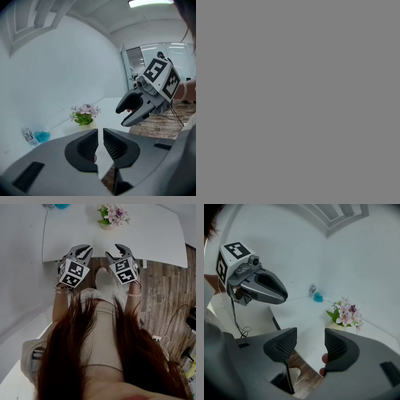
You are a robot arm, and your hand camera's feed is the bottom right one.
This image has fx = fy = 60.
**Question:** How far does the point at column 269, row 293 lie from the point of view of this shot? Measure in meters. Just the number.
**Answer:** 0.115

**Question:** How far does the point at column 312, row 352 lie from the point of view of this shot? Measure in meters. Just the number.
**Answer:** 0.200

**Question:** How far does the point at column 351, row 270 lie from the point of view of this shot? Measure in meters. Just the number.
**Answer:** 0.405

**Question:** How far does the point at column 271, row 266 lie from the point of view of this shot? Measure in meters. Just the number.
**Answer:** 0.384

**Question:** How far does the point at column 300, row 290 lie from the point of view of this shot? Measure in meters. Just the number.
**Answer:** 0.640

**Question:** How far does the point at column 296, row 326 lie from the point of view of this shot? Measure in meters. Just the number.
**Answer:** 0.329

